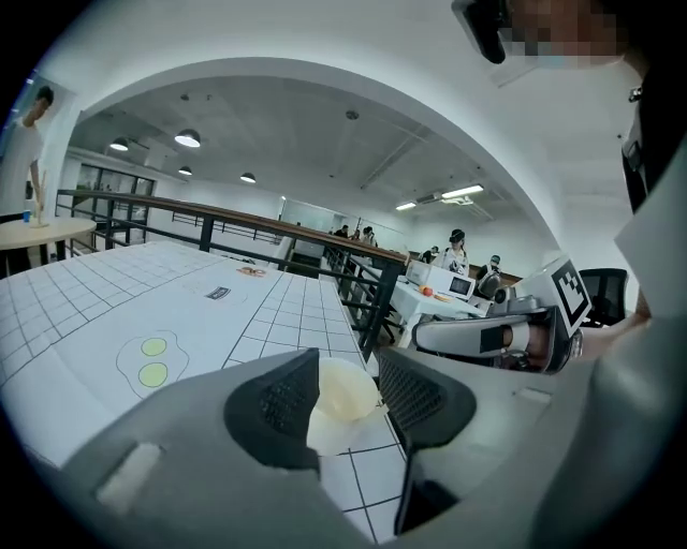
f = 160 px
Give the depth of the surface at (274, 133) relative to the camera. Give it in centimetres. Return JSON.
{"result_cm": 338.4}
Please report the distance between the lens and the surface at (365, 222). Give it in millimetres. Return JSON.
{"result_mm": 5253}
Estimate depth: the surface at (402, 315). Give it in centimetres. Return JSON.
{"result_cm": 113.2}
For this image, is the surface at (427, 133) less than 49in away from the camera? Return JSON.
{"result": false}
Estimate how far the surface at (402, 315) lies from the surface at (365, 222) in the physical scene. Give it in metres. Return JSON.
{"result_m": 4.573}
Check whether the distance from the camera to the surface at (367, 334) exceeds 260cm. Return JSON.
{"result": false}
